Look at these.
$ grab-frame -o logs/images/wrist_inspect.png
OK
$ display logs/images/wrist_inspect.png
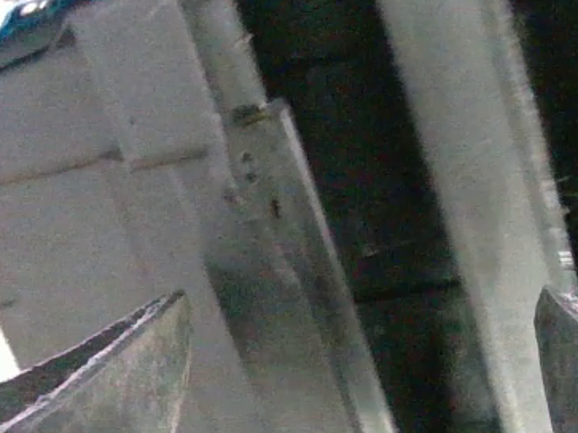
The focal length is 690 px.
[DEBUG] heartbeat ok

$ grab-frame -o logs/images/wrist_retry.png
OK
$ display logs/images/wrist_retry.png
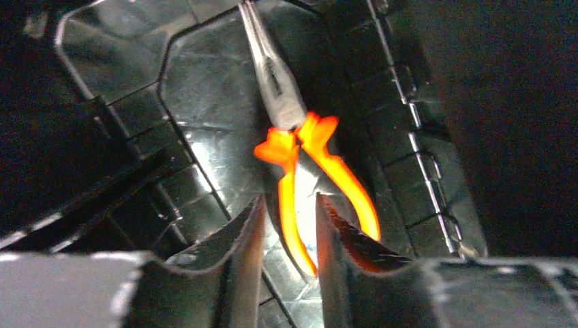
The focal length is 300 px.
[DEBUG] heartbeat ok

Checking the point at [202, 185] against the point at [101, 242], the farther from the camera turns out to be the point at [202, 185].
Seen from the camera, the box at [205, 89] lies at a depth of 17.0 centimeters.
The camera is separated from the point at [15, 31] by 14.7 centimeters.
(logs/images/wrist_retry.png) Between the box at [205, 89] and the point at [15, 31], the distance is 9.4 centimeters.
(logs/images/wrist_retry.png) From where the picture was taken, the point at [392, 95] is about 18.5 centimeters away.
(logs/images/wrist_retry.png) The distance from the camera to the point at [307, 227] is 19.6 centimeters.
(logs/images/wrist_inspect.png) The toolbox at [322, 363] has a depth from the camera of 14.8 centimeters.
